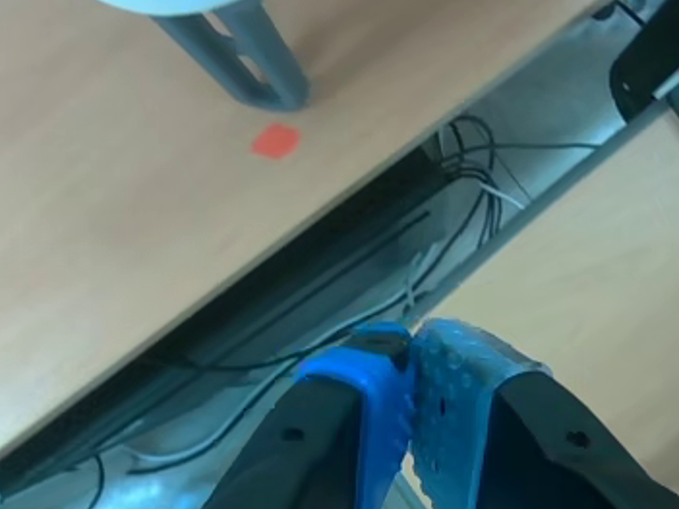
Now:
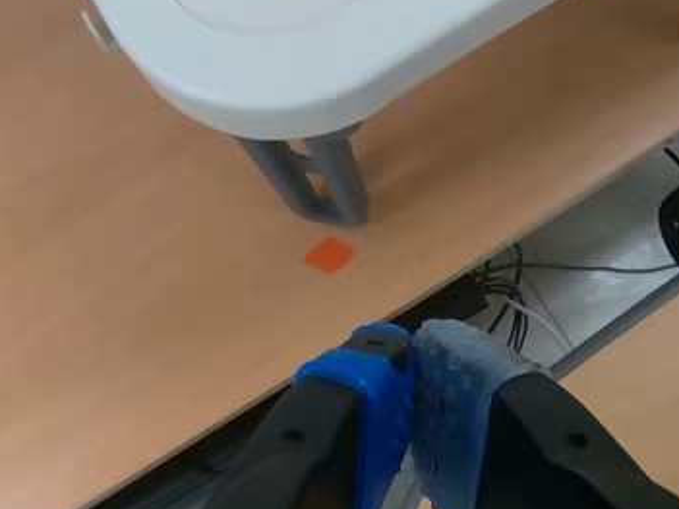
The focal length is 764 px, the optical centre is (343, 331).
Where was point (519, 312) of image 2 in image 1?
[492, 196]
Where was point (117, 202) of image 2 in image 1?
[64, 104]
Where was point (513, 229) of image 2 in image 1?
[454, 100]
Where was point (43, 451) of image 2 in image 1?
[21, 353]
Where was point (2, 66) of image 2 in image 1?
out of view
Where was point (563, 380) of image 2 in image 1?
[508, 244]
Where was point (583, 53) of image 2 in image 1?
out of view
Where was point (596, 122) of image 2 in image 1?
out of view
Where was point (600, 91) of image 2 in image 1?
out of view
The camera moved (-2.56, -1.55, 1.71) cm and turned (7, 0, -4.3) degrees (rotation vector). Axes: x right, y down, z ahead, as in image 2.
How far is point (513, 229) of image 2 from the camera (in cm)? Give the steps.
Same point in image 1: (454, 100)
Lens distortion: small
Without the rotation = (454, 100) rotated by (-7, 0, 4.3) degrees = (464, 207)
Disparity in x = 464 − 513 = -49 px
Pixels from centre = 464 − 343 = 121 px
Depth = (focal length × move right − pixels from centre × move ahead) ÷ disparity = (764 × (-2.56) − 121 × 1.71) ÷ (-49) = (-1955.84 − 206.91) ÷ (-49) = -2162.75 ÷ (-49) = 44.1 cm
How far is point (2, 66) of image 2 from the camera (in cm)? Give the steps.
Same point in image 1: out of view, so can't triangulate
Estimated depth ≈ 48.6 cm
